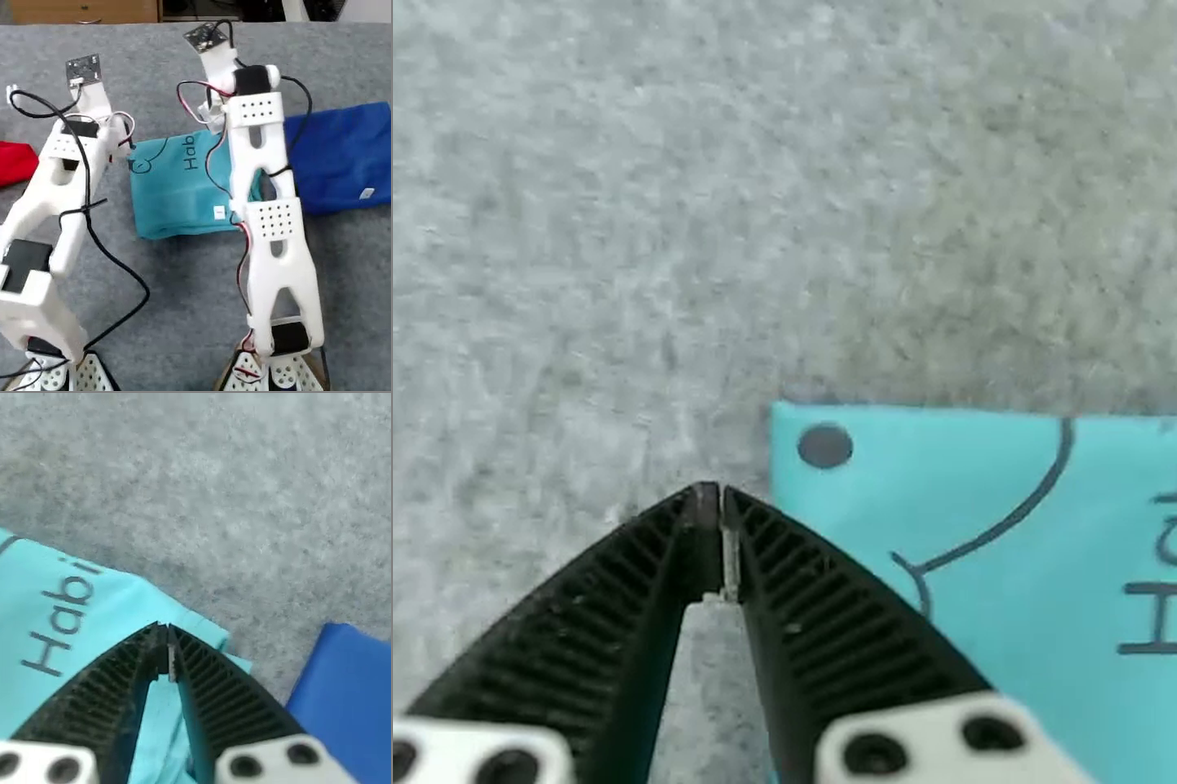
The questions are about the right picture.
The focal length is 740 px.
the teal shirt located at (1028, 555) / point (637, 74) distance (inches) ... 5.2
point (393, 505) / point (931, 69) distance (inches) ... 6.0
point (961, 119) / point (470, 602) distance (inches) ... 6.0
